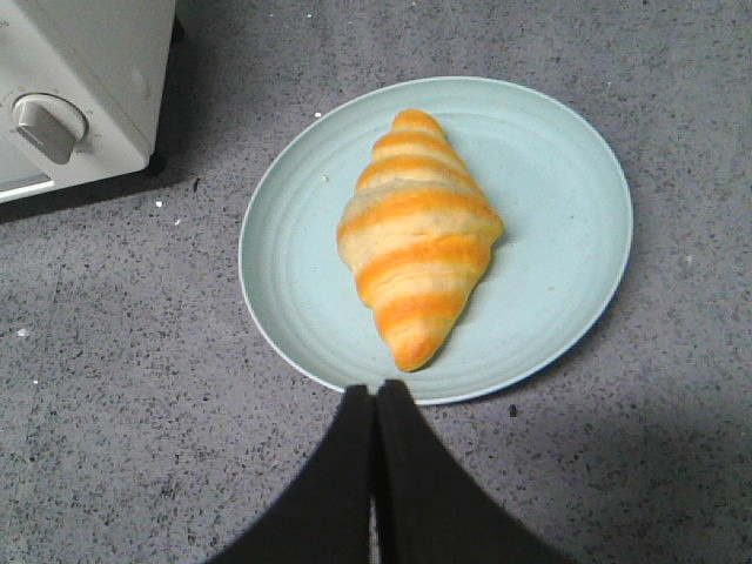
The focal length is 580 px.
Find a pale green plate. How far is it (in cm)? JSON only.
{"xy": [546, 170], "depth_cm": 32.2}
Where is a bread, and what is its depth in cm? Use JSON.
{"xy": [418, 228], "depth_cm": 27.0}
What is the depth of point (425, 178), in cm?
28.3
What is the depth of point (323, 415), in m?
0.282
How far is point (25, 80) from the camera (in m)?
0.293
